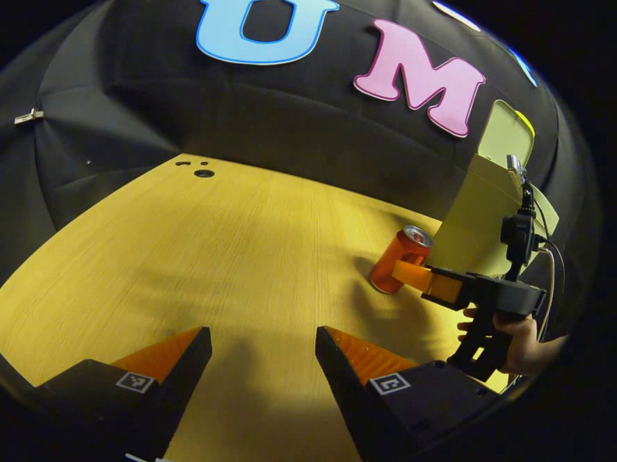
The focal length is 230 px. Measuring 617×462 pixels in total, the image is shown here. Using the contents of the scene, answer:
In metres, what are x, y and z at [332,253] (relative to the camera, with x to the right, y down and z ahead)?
(0.044, 0.047, 0.408)

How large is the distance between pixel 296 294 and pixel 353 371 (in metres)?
0.21

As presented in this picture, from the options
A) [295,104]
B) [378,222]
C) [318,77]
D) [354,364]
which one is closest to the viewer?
[354,364]

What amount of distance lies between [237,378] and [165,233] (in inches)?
10.62

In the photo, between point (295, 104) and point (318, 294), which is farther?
point (295, 104)

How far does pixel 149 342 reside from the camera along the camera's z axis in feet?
0.53

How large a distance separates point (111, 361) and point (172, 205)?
33.9 centimetres

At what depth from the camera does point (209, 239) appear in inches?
13.05

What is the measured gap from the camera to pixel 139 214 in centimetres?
31.6

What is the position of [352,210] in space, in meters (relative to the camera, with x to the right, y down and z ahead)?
(0.121, -0.064, 0.598)

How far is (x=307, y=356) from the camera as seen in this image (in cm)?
22.2

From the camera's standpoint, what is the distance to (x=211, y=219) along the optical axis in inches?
14.85

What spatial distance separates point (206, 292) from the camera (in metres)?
0.25

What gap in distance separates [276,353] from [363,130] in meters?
0.57

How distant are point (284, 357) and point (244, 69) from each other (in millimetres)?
637

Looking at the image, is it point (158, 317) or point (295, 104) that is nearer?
point (158, 317)

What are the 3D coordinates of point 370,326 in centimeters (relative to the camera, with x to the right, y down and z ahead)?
(9.7, 15.3, 29.0)

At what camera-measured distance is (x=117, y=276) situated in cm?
20.4

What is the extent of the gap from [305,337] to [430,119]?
24.64 inches

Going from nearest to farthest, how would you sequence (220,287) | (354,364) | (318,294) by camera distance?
(354,364)
(220,287)
(318,294)

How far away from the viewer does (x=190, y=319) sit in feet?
0.68

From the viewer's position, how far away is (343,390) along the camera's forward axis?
0.09 metres

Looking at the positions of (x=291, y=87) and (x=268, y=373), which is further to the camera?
(x=291, y=87)
